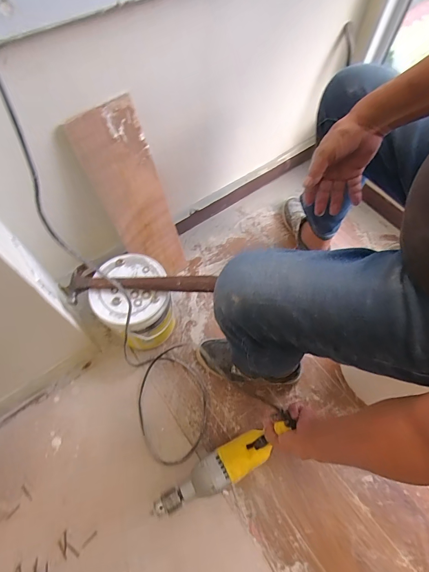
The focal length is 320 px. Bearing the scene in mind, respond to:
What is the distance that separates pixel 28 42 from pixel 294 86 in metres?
0.71

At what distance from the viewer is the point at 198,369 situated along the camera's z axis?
0.84 m

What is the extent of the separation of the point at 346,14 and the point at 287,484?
114.6 centimetres

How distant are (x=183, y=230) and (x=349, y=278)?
0.69 meters

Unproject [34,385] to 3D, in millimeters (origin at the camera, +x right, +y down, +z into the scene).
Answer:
(-444, 245, 794)

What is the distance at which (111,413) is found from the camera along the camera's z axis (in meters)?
0.78

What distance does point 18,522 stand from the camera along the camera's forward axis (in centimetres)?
67.8

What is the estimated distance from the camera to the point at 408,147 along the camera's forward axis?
549 mm

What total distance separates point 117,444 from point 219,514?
0.906ft

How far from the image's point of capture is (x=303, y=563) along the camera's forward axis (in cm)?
66.3

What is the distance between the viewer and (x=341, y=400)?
807 mm

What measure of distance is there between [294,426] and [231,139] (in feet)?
2.48

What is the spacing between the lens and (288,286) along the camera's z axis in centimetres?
39.8

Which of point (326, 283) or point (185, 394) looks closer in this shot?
point (326, 283)

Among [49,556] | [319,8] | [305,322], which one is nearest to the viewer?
[305,322]

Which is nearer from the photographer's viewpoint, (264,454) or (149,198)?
(264,454)

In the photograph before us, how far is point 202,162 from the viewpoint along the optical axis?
897mm

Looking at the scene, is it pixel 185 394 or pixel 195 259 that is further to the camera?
pixel 195 259

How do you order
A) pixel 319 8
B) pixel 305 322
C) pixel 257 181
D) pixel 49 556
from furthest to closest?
pixel 257 181 > pixel 319 8 > pixel 49 556 > pixel 305 322

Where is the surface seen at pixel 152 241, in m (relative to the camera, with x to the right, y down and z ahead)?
(-0.160, -0.114, 0.828)

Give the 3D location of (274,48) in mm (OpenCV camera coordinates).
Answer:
(143, -566, 767)

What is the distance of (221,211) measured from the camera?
41.75 inches

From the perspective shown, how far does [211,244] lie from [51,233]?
59.0 cm
